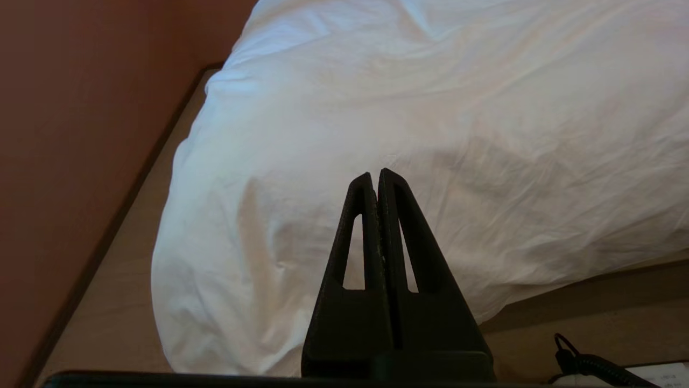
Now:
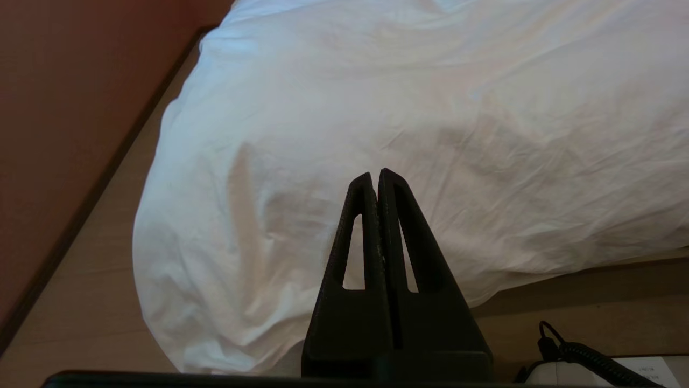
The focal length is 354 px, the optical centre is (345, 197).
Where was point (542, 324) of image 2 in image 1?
[557, 336]
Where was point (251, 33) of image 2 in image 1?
[252, 73]
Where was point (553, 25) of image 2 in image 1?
[535, 46]
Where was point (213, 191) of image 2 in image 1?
[224, 225]
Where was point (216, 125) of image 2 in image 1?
[224, 163]
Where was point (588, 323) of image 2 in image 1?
[605, 331]
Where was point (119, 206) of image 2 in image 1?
[133, 243]
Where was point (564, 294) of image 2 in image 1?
[579, 303]
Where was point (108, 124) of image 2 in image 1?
[120, 165]
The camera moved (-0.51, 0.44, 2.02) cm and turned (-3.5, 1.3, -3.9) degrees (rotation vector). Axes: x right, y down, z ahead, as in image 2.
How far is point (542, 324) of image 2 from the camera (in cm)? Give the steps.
Match in image 1: (557, 336)
Lens distortion: small
Without the rotation = (557, 336) rotated by (3.5, -1.3, 3.9) degrees = (533, 323)
Parallax in x = 533 - 542 = -9 px, too small to triangulate
Estimated depth ~ 77.0 cm
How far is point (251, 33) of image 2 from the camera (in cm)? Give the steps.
Match in image 1: (252, 73)
Lens distortion: small
Without the rotation = (252, 73) rotated by (3.5, -1.3, 3.9) degrees = (251, 41)
Parallax in y = 41 - 33 = 8 px, too small to triangulate
Estimated depth ~ 54.6 cm
